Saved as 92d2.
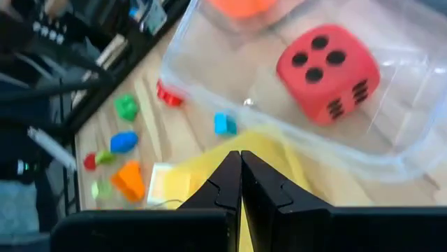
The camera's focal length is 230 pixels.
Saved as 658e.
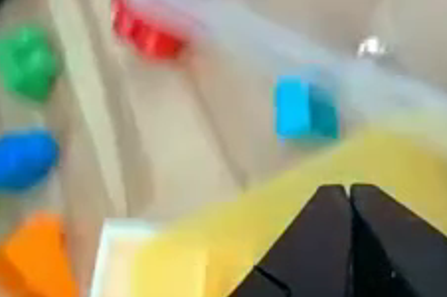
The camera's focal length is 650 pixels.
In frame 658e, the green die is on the left.
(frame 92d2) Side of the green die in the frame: left.
